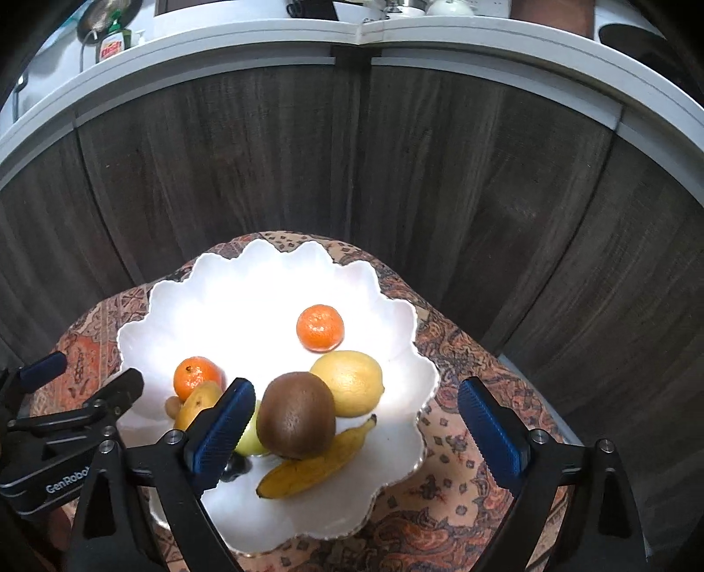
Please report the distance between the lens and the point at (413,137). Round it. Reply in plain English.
Maybe 12 inches.
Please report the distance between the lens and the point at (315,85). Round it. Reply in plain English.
Maybe 12 inches.
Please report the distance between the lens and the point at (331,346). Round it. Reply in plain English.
Maybe 10 inches.
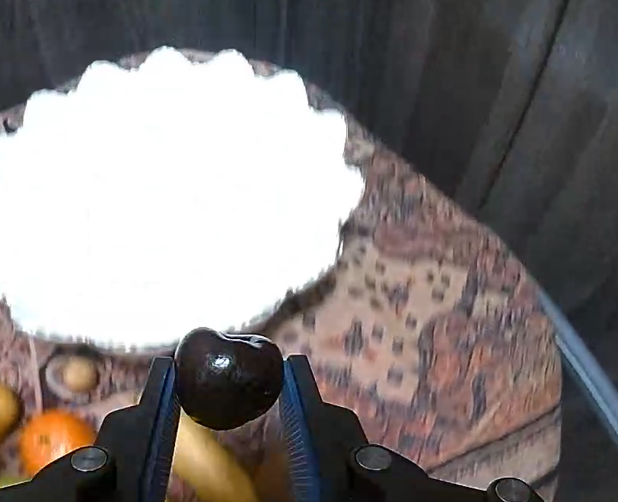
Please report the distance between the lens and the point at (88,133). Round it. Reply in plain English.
Maybe 14 inches.
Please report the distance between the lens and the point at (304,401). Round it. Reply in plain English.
Maybe 4 inches.
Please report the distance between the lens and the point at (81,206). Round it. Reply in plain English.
Maybe 14 inches.
